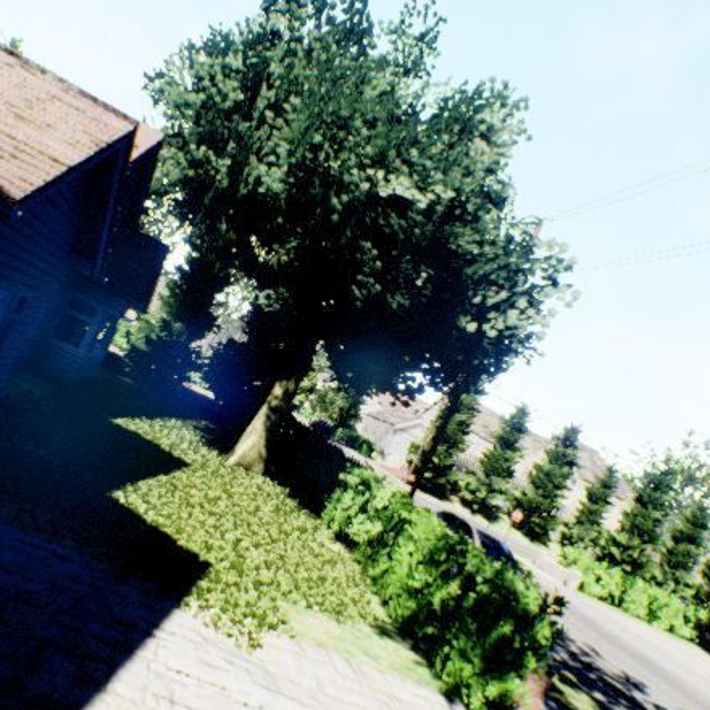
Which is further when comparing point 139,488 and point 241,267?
point 241,267

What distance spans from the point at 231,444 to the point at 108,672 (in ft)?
48.6

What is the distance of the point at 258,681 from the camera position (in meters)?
4.84

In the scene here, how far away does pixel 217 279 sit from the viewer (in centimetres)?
2251

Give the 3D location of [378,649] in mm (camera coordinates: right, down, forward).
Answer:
(298, 4123, 7141)

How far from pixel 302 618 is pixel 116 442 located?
19.4 ft

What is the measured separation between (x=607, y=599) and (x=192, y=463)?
26.8m

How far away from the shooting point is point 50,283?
9.07 metres

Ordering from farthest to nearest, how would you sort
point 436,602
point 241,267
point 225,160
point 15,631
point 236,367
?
1. point 236,367
2. point 241,267
3. point 225,160
4. point 436,602
5. point 15,631

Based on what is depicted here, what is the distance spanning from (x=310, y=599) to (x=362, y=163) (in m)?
8.01

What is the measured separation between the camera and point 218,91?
470 inches

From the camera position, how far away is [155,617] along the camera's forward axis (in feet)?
16.3

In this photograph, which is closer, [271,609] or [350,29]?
[271,609]

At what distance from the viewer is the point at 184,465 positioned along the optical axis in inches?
467

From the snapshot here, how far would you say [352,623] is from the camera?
7.59m

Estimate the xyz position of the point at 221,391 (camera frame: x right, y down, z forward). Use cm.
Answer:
(-592, 161, 2207)

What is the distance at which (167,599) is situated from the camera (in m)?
5.44

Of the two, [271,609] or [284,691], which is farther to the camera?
[271,609]

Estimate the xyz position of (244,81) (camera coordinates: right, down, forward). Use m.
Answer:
(-2.65, -6.39, 12.14)

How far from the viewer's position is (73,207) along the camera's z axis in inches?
333

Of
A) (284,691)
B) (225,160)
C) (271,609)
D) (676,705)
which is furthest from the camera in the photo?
(676,705)

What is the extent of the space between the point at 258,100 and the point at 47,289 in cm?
672

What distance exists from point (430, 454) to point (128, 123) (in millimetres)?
14229
